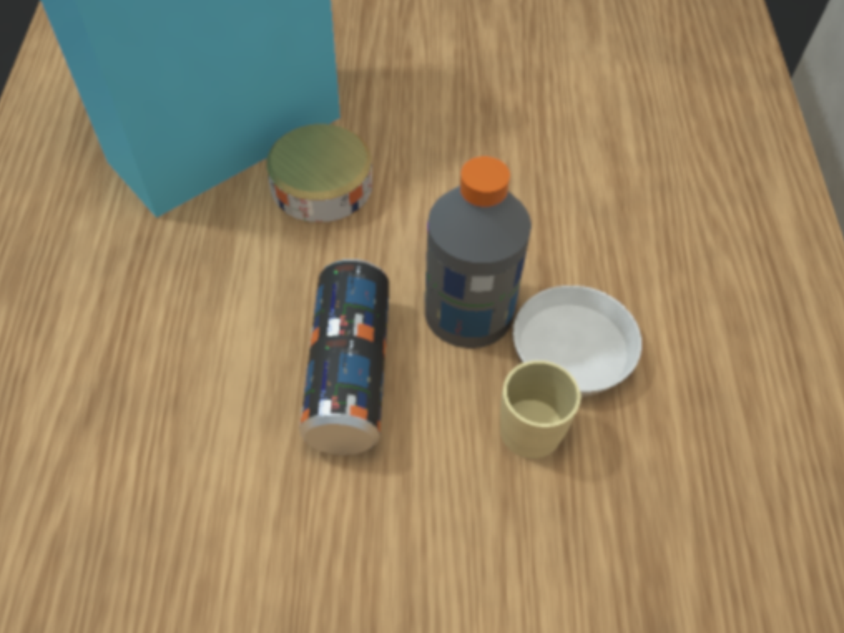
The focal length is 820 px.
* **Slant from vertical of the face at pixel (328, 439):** 0°
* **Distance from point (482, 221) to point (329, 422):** 16 cm
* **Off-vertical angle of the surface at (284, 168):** 89°
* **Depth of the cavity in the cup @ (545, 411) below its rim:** 5 cm
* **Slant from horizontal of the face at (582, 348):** 0°
